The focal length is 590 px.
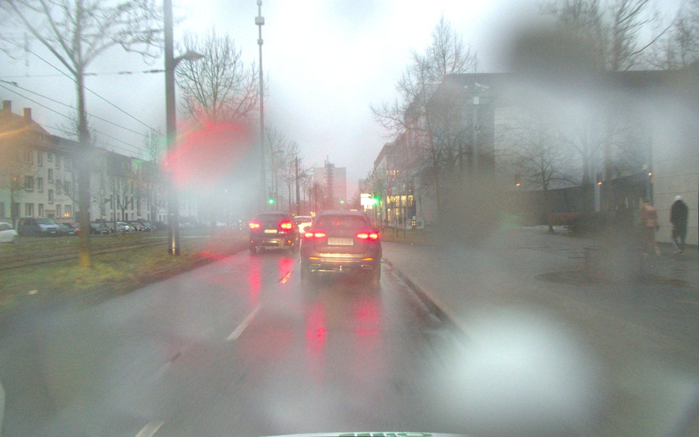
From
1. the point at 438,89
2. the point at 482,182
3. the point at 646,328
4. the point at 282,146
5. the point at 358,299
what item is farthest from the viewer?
the point at 282,146

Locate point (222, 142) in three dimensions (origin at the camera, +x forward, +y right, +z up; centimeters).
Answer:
(2629, -591, 309)

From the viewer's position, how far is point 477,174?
93.0 ft

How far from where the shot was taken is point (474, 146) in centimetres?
2856

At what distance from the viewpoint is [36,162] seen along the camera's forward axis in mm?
72090

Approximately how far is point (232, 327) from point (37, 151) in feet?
246

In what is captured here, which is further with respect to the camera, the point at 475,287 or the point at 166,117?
the point at 166,117

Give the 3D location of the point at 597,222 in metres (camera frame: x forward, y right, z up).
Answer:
(31.37, 12.96, -0.38)

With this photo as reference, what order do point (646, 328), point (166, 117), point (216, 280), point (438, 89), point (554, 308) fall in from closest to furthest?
1. point (646, 328)
2. point (554, 308)
3. point (216, 280)
4. point (166, 117)
5. point (438, 89)

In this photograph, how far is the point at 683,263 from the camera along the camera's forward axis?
14.8 m

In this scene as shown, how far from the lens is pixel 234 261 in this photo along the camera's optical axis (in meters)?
19.0

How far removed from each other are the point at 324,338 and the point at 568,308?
527 cm

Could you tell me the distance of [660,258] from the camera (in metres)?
17.8

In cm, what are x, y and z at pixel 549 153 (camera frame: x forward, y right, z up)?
(3585, 1186, 360)

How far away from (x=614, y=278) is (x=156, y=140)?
46.9 meters

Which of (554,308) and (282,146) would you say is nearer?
(554,308)

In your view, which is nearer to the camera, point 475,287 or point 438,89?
point 475,287

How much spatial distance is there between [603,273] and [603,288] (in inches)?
75.3

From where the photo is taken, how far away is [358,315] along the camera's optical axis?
12534 mm

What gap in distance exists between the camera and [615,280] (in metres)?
12.3

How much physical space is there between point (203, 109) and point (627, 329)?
2199cm

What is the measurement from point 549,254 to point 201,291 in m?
12.8

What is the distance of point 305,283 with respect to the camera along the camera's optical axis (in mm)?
12667
